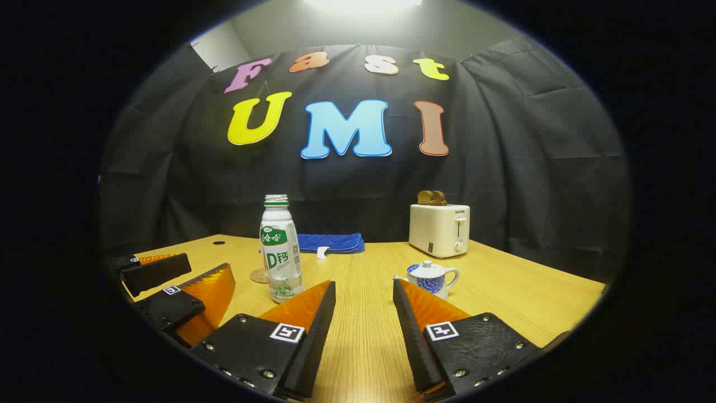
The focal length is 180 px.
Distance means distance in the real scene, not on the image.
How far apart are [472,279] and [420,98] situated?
0.86 meters

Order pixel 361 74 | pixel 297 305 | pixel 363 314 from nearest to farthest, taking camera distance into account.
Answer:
pixel 297 305
pixel 363 314
pixel 361 74

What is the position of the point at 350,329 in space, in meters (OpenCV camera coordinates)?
(-0.010, 0.175, 0.170)

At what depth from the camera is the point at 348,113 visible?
0.65m

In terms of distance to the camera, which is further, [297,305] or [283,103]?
[283,103]

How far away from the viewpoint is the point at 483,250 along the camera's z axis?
1.468ft

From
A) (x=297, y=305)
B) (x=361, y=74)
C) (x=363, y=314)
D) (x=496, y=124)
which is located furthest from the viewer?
(x=361, y=74)

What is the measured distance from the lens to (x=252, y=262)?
0.39m

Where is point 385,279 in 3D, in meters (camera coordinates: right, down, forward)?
(0.057, 0.171, 0.338)

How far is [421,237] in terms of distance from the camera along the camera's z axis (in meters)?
0.52

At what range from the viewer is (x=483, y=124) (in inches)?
24.19

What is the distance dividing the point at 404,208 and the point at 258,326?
659mm

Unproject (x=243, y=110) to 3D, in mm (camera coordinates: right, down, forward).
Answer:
(-535, -504, 575)

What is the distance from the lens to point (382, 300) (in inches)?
9.81

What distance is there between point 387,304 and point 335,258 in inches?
10.83

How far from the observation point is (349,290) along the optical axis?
0.955 ft

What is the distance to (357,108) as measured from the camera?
0.65 metres

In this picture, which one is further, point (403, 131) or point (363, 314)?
point (403, 131)

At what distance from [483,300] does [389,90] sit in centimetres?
92.3

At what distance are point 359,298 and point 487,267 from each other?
309 millimetres

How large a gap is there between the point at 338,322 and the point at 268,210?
19.4cm

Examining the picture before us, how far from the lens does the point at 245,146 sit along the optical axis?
600 mm

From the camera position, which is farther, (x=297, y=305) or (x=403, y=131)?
(x=403, y=131)
